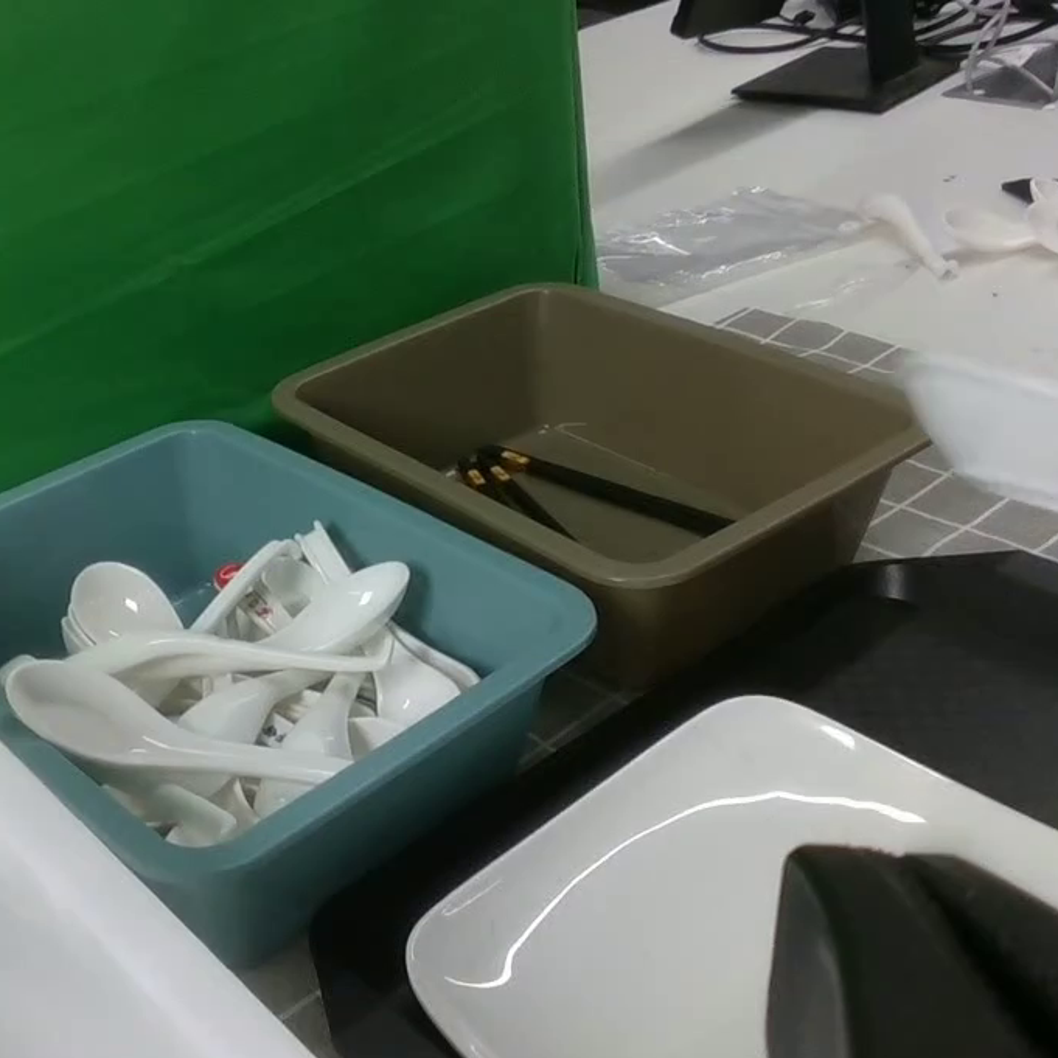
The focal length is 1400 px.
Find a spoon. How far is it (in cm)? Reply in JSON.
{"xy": [78, 709], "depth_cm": 58.3}
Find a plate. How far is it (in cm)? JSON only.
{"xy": [588, 960], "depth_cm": 53.6}
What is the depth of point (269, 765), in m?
0.574
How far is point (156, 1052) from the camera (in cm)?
38.3
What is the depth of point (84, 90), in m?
0.681
